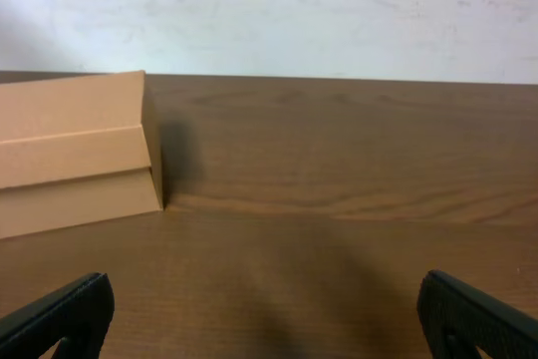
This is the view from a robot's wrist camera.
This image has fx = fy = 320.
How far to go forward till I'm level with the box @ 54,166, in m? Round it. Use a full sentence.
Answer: The forward distance from the fingertips along the approach axis to the box @ 54,166 is 0.17 m.
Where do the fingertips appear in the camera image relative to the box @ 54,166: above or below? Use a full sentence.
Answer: The fingertips appear below the box @ 54,166 in the camera image.
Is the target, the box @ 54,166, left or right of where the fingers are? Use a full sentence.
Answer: Compared with the jaws, the box @ 54,166 is off to the left.
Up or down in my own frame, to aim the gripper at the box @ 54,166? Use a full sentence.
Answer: To aim directly at the box @ 54,166, the end effector must shift, in its own frame, down.
